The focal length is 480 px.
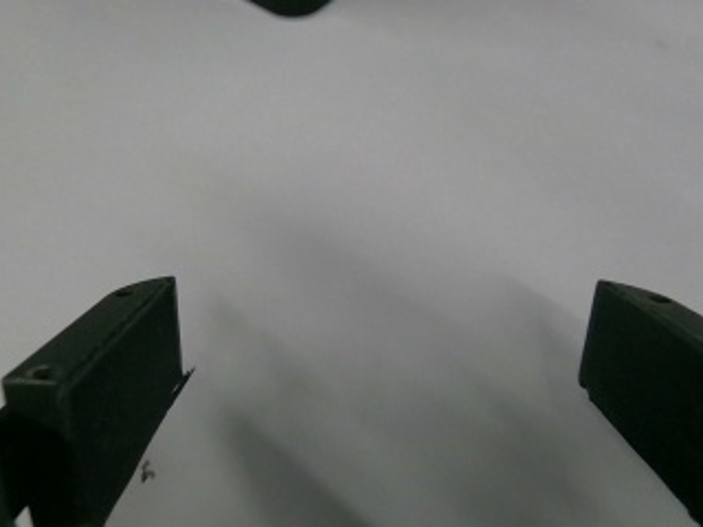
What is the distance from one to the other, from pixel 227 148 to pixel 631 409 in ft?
0.419

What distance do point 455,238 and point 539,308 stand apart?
1.16 inches

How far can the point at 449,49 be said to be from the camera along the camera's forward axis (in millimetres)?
176

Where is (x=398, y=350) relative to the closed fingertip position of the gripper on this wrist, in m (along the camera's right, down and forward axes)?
(0.008, 0.014, 0.011)

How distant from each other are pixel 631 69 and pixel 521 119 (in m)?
0.050

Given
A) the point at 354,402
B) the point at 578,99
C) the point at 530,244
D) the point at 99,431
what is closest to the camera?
the point at 99,431

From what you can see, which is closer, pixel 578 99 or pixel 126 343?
pixel 126 343

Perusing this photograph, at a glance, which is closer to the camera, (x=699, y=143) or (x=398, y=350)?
(x=398, y=350)

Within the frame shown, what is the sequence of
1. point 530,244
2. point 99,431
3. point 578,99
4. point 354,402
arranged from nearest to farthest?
point 99,431 → point 354,402 → point 530,244 → point 578,99

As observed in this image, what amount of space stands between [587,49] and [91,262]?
7.26 inches

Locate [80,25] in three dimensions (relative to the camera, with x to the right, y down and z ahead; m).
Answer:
(-0.104, -0.091, 0.177)

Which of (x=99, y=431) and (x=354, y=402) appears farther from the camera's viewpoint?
(x=354, y=402)

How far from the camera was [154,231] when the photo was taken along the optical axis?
137 millimetres

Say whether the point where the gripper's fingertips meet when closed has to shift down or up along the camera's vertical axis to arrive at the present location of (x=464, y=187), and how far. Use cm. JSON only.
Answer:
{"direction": "up", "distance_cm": 3.2}

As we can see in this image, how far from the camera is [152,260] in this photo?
13.3 cm

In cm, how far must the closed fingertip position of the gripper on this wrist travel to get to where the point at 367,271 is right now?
2.2

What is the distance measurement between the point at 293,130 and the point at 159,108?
0.047 m

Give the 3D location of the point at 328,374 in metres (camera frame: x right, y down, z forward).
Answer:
(-0.006, 0.028, 0.120)

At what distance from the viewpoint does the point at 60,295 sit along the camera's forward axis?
127mm

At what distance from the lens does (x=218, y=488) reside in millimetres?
107

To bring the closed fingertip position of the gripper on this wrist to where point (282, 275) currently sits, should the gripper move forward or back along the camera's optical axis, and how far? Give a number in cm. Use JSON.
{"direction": "forward", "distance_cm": 1.9}

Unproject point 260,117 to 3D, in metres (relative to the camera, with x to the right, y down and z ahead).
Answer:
(-0.031, -0.049, 0.158)

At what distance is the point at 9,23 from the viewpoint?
177 mm

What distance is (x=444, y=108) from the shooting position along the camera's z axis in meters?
0.162

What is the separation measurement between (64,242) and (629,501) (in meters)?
0.160

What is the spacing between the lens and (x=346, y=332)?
125 millimetres

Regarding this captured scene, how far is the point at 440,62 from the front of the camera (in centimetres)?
17.3
